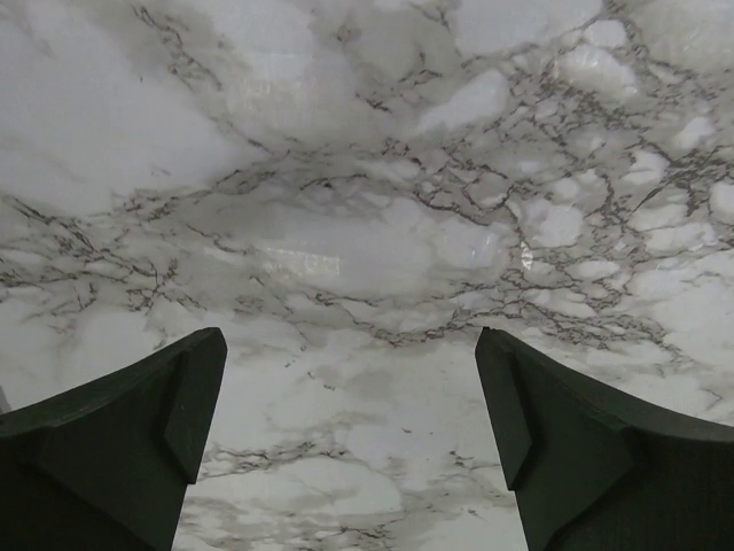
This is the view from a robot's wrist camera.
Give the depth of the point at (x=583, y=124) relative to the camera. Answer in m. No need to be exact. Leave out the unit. 0.20
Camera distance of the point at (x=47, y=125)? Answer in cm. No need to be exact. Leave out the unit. 19
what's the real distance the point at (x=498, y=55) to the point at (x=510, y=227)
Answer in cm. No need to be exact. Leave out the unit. 8
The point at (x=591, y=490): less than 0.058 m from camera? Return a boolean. False
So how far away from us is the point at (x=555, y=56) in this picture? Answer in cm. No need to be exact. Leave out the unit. 18
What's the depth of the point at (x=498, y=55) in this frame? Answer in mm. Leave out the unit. 183
